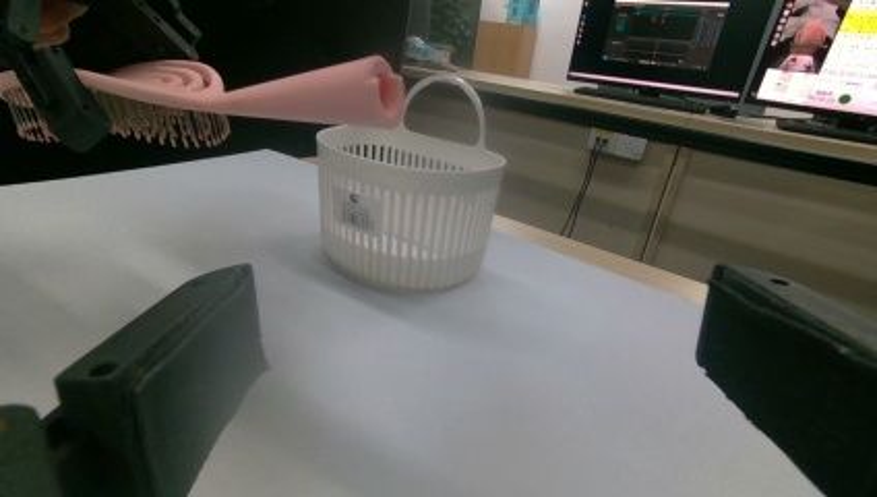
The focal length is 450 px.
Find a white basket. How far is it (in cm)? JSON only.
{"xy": [410, 183], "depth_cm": 31.4}
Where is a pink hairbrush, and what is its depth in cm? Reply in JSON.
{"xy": [166, 100], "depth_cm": 20.9}
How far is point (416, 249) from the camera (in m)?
0.337
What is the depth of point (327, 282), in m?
0.356
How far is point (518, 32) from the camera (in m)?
3.325
